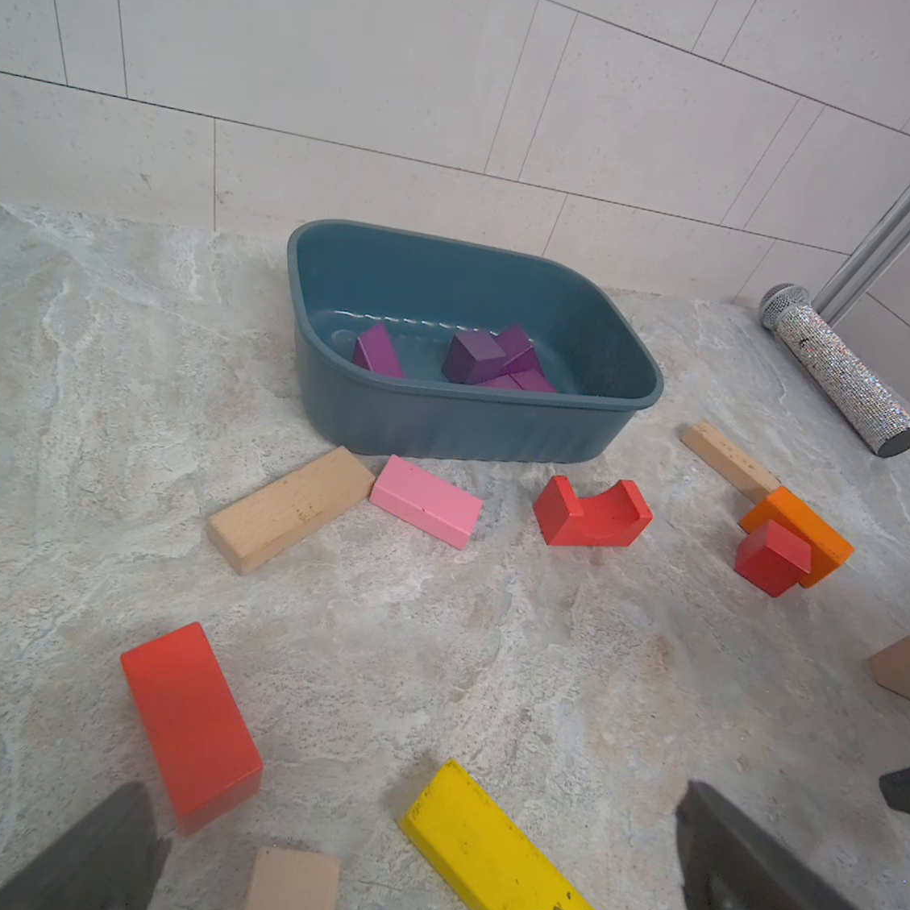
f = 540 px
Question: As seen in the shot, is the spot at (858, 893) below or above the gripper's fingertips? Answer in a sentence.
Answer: In the shot, the spot at (858, 893) is below the gripper's fingertips.

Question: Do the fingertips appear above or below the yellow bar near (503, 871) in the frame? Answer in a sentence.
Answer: In the frame, the fingertips are above the yellow bar near (503, 871).

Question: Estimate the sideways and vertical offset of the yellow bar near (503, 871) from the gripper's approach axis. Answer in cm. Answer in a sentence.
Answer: The sideways and vertical offset from the gripper's axis to the yellow bar near (503, 871) is 2.9 cm to the right and 12.9 cm down.

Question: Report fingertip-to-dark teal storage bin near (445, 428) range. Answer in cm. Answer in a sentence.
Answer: The distance separating the dark teal storage bin near (445, 428) from the fingertips is 25.8 cm.

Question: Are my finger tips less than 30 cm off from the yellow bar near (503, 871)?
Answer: yes

